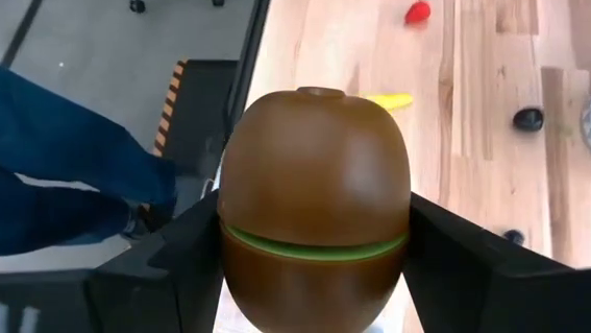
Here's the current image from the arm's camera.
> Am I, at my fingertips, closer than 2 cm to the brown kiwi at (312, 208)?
nope
